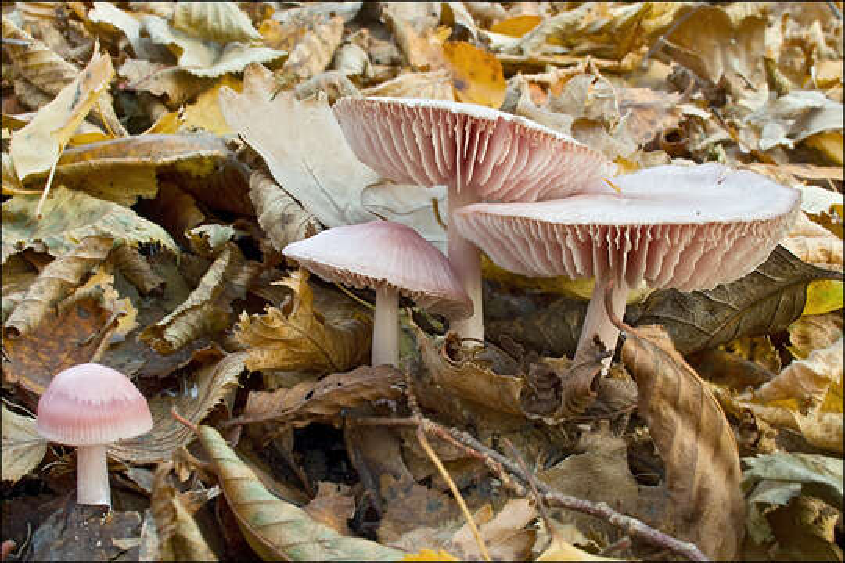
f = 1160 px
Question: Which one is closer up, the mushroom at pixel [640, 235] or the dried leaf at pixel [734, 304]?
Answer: the mushroom

